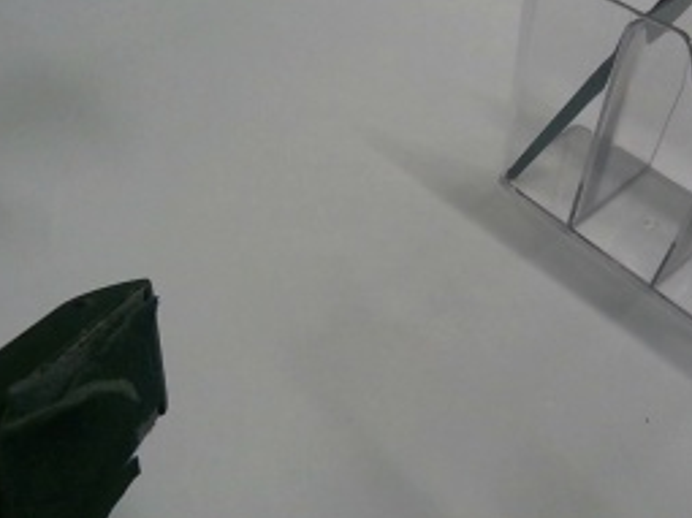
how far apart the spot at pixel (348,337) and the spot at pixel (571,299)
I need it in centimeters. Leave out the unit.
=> 8.8
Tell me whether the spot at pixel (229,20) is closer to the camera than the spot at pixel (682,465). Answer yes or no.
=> No
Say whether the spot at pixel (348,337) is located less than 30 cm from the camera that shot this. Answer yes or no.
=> Yes
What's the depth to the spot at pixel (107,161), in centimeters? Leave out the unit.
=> 30.3
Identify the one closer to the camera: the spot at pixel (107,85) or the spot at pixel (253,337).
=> spot at pixel (253,337)
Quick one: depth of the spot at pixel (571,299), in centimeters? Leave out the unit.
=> 22.5
